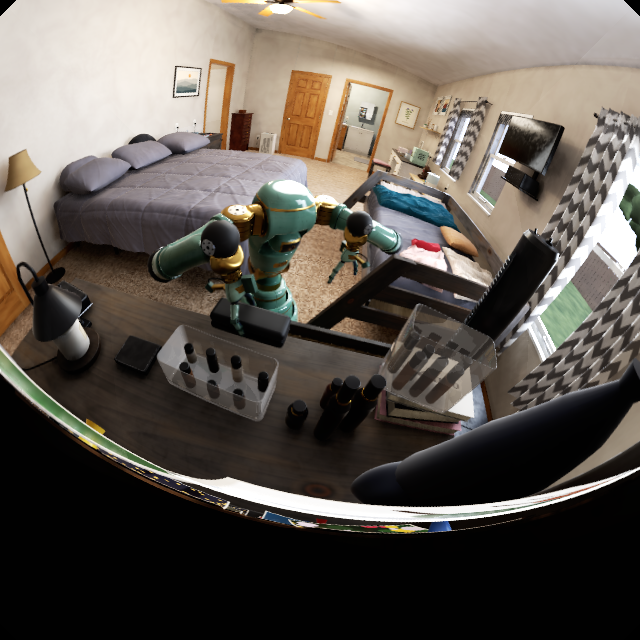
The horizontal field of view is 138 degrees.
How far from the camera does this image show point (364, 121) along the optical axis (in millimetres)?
6608

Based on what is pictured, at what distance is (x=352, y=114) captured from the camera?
6498 mm

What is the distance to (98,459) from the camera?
0.484ft

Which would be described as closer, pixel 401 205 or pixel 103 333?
pixel 103 333

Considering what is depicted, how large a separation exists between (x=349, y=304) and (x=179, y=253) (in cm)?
109.3

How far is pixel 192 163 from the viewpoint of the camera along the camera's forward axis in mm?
2144

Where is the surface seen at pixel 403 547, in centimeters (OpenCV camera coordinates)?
(7.1, 19.3, 15.9)

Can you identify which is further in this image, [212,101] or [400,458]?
[212,101]

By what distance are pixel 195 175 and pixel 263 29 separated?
16.704 ft

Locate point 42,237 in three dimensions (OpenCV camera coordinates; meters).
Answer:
(-2.658, -0.790, 1.454)

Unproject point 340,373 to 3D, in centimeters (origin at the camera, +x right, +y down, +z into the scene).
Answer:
(5.3, 13.9, 67.9)

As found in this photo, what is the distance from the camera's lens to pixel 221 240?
379mm

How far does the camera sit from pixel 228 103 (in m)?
3.924

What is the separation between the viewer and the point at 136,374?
544 mm

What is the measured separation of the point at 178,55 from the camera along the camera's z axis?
198.4 cm

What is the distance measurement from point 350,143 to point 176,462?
8625 mm

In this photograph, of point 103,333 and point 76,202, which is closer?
point 103,333

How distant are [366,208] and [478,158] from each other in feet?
4.879

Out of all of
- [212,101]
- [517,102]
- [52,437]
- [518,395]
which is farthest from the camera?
[212,101]

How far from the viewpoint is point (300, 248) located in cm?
250.9

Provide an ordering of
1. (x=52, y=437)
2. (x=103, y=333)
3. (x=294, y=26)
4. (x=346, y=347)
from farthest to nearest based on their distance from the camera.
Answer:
1. (x=294, y=26)
2. (x=346, y=347)
3. (x=103, y=333)
4. (x=52, y=437)

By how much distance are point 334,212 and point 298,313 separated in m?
1.107

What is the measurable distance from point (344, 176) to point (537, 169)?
421.0 centimetres
